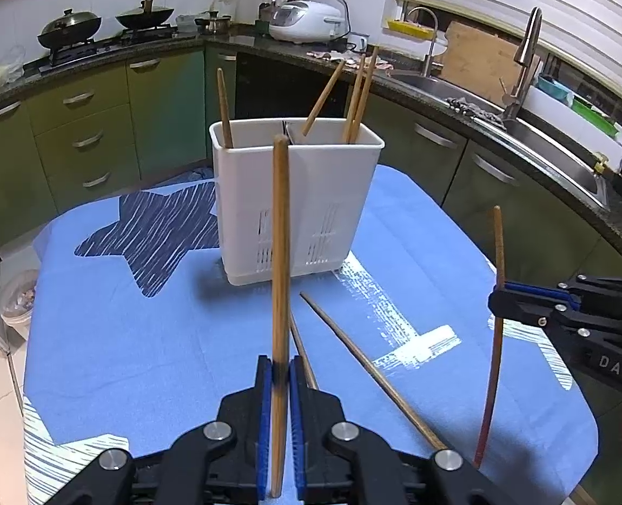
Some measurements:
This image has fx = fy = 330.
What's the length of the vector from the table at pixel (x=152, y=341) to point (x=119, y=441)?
4.0 in
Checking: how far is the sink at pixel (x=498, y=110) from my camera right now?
38.5 in
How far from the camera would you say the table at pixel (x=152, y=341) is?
10.9 in
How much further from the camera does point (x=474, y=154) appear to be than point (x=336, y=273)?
14.3 in
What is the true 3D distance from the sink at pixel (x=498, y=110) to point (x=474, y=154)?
17.6 in
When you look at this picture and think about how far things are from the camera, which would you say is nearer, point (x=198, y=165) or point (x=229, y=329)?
point (x=229, y=329)
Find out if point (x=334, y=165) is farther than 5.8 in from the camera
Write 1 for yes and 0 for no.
1
